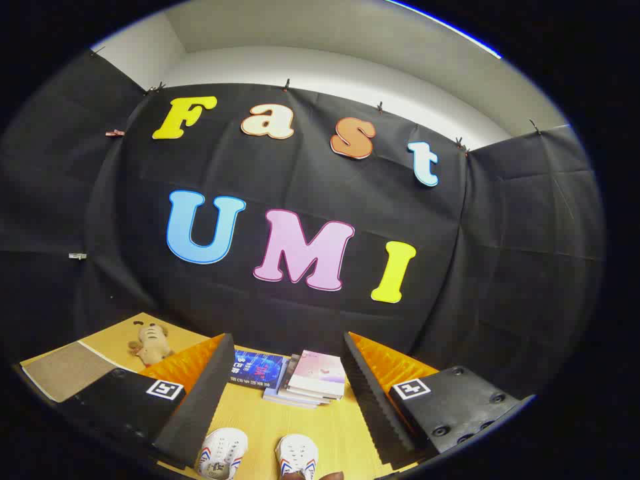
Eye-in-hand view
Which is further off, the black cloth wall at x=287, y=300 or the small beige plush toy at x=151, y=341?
The black cloth wall.
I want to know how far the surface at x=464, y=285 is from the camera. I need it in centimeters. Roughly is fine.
92 cm.
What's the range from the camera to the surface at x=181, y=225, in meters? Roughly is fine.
0.85 m.
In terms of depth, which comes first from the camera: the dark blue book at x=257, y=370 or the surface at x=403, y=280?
The dark blue book at x=257, y=370.
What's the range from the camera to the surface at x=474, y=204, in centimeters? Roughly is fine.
94 cm.
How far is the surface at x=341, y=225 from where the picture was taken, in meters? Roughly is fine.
0.91 m.
